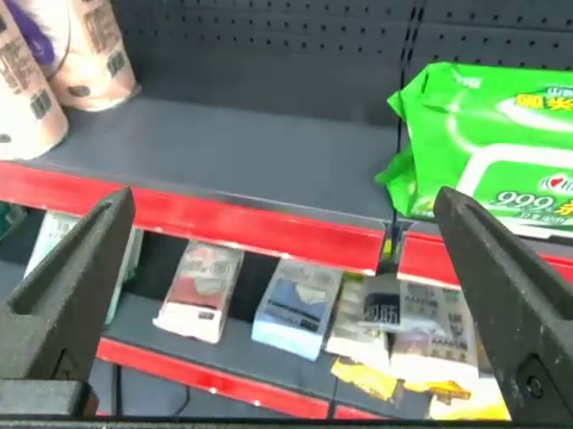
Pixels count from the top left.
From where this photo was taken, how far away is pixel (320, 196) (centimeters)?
34.0 cm or so.

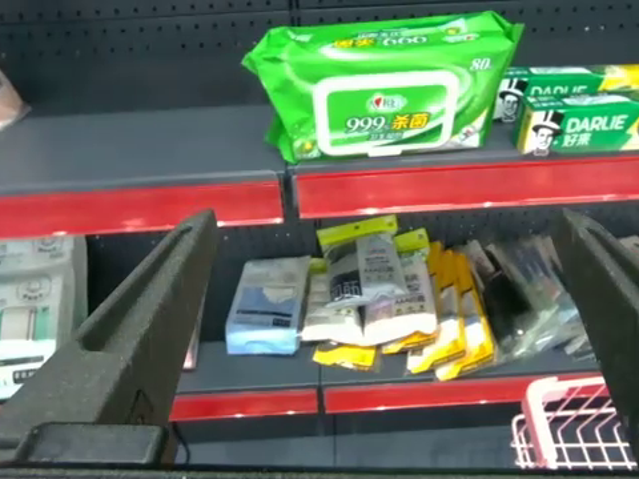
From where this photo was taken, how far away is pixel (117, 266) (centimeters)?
88.5 cm or so.

